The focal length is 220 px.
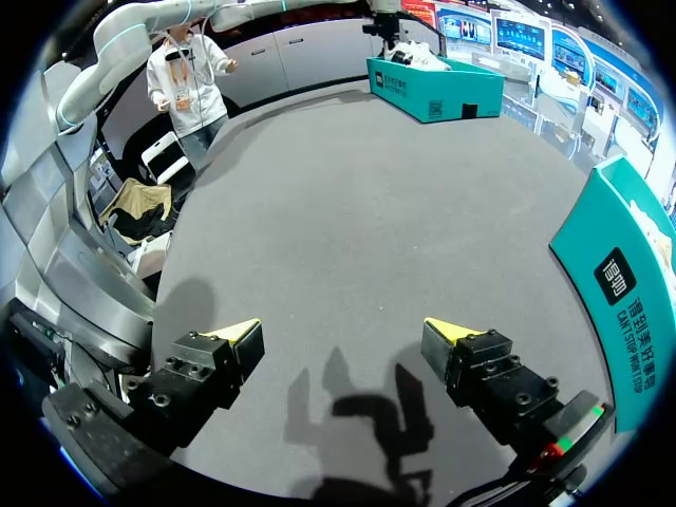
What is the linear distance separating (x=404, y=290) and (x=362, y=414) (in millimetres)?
137

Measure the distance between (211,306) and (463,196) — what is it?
396 mm

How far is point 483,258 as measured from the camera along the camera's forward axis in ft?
0.774

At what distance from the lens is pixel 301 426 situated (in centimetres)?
15.9

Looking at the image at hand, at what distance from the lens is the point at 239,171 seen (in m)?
0.466

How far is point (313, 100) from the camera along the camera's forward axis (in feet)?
2.385

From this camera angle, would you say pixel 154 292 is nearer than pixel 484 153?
No

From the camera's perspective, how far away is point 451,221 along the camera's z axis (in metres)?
0.278

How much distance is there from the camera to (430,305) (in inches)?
8.53

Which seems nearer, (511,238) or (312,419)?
(312,419)

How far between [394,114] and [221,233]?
0.513 metres

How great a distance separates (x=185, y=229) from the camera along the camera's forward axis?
37.6cm

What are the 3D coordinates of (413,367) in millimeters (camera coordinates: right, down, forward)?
(67, 118, 182)

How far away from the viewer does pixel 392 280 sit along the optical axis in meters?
0.243

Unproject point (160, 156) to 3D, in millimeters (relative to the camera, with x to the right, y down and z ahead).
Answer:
(-1985, -936, 1695)

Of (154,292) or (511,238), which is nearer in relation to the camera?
(511,238)

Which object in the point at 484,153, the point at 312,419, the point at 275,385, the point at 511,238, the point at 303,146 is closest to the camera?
the point at 312,419

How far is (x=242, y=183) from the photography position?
16.96 inches

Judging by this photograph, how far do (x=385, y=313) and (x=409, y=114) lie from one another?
0.527m

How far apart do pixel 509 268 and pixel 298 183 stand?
0.358m

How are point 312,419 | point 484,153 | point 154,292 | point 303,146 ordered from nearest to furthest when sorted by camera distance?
point 312,419
point 484,153
point 303,146
point 154,292

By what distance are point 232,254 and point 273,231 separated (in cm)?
7.1

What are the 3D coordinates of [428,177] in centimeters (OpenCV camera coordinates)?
(14.1, -10.7, 33.9)
